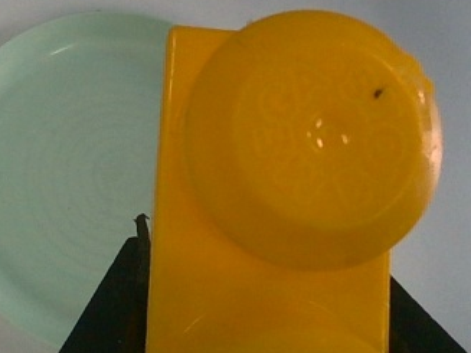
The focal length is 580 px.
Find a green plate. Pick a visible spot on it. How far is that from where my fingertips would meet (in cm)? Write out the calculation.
Where the fingertips would meet: at (234, 260), depth ≈ 10.0 cm
Green plate: at (45, 175), depth ≈ 29.2 cm
Ahead = object depth − fingertip depth = 29.2 − 10.0 = 19.2 cm
Right of the fingertips ≈ -7.8 cm
Down from the fingertips ≈ 0.0 cm
Total distance = √(ahead² + right² + down²) = √(19.2² + (-7.8)² + 0.0²) = 20.7 cm
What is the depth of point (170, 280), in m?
0.069
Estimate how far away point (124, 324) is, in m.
0.072
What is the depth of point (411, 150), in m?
0.062
